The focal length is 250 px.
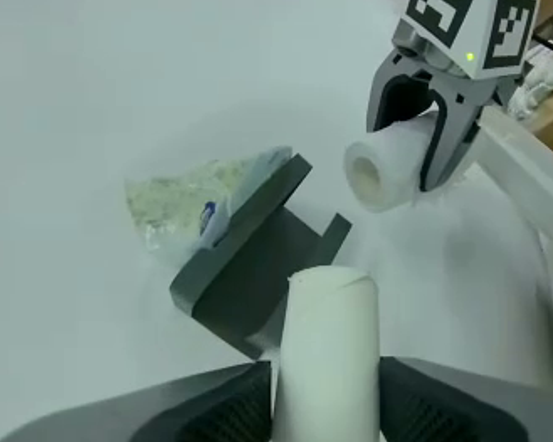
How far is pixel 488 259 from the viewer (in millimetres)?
446

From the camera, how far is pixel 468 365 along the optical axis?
31.0cm

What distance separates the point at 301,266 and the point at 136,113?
288 millimetres

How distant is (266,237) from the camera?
0.297m

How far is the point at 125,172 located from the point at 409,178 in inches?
11.71

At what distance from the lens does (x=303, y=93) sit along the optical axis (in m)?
0.444

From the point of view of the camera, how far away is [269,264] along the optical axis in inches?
11.16

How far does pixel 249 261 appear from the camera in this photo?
10.93 inches

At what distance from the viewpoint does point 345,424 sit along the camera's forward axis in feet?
0.209

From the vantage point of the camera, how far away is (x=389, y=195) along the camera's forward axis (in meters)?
0.213

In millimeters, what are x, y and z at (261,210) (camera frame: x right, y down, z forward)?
(-12, -8, 205)

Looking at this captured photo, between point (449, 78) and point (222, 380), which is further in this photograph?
point (449, 78)

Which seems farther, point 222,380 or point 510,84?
point 510,84

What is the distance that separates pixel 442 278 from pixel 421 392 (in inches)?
15.75

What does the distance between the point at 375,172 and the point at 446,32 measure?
0.130m

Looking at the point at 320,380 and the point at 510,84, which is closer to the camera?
the point at 320,380

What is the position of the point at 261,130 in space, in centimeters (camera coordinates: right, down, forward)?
(-2.4, -13.3, 36.6)

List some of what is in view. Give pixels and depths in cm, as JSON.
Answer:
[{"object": "holder", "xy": [271, 263], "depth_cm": 28.4}, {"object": "old core", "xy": [328, 399], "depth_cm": 6.9}]
